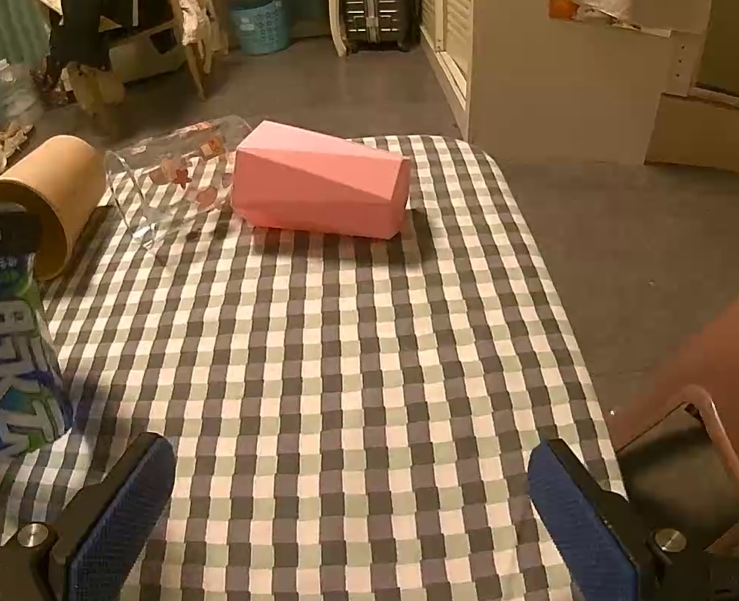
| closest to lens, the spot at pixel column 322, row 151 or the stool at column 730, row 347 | The spot at pixel column 322, row 151 |
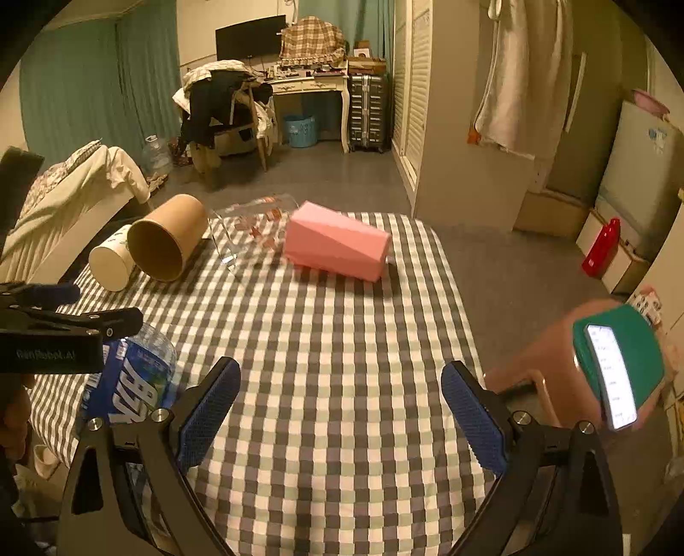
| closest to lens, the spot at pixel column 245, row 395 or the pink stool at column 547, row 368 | The spot at pixel column 245, row 395 |
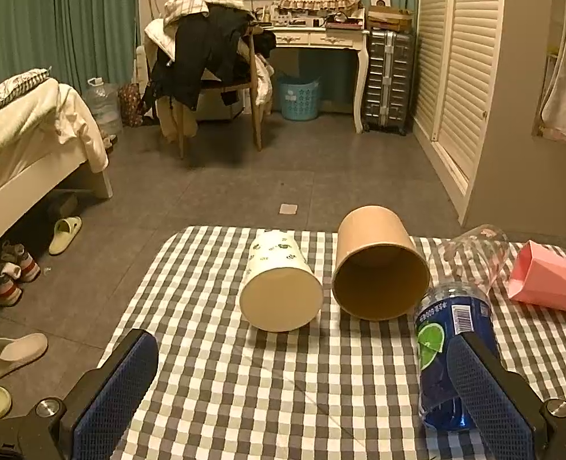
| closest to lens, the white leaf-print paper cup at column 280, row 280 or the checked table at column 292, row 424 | The checked table |
